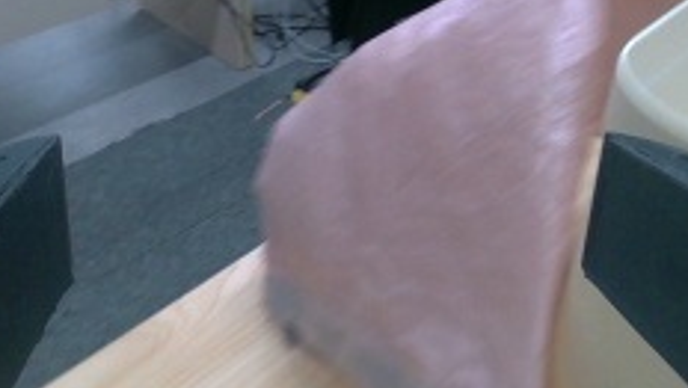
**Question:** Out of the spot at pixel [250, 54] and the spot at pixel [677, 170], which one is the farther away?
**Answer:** The spot at pixel [250, 54]

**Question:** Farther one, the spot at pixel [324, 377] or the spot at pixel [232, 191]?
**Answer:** The spot at pixel [232, 191]

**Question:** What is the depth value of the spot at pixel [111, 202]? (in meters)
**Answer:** 1.39 m

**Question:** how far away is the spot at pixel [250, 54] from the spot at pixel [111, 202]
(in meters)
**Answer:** 0.65 m

